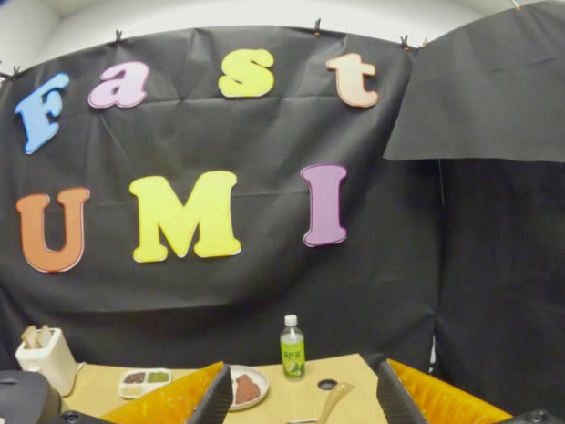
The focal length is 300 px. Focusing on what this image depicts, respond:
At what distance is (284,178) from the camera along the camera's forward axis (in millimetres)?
991

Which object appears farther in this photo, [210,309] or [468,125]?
[210,309]

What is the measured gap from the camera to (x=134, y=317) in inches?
31.97

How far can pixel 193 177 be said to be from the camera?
3.045 feet

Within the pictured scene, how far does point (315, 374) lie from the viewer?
2.289 feet

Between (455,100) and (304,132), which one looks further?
(304,132)

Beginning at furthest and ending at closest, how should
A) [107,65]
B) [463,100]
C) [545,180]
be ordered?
[107,65] > [463,100] > [545,180]

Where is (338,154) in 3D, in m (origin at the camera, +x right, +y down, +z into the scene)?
(0.196, -0.237, 1.019)

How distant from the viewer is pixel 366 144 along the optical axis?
1.034 m

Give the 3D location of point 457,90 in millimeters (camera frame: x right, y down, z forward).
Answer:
(554, -484, 765)

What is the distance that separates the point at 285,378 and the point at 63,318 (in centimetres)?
77.6

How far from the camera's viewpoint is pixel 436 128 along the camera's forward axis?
0.832 meters

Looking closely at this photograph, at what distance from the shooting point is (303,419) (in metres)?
0.491

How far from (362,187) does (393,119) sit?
1.203 ft

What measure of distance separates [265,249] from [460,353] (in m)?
0.838

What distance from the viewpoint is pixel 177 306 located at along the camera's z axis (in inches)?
33.67

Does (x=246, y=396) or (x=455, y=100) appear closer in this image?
(x=246, y=396)

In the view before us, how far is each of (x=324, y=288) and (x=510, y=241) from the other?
2.143 feet

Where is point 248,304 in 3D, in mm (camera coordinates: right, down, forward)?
(-116, 339, 910)

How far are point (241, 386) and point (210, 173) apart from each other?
0.734 metres

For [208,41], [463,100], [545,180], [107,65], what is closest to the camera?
[545,180]

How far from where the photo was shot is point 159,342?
82.6cm

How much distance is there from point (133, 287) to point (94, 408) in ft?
1.503
